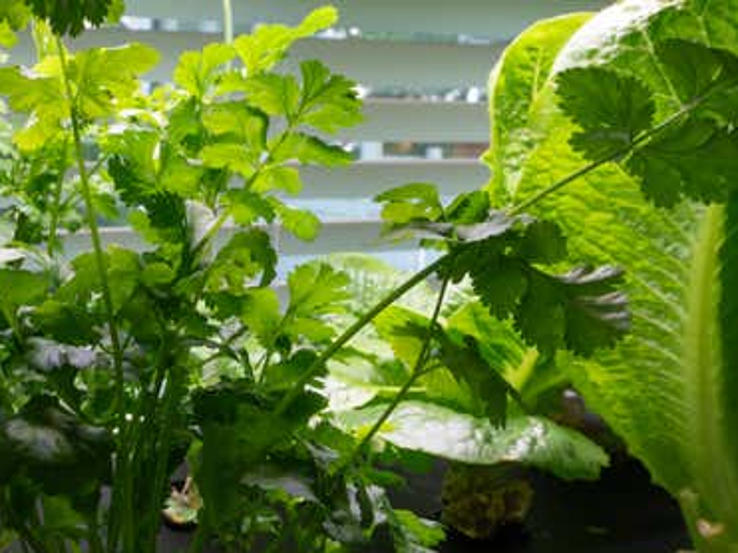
Tell me how far into the scene the green stem near (96, 235) sits, measured from the camera. Round it.
Answer: From where the picture was taken, the green stem near (96, 235) is about 0.70 meters away.
At what distance from the camera does the lettuce plant near (460, 408) appear? Round it.
Answer: The distance between the lens and the lettuce plant near (460, 408) is 0.96 meters.
what is distance of the leafy green near (486, 438) to the camera
Round it.
Answer: The leafy green near (486, 438) has a depth from the camera of 0.91 meters.
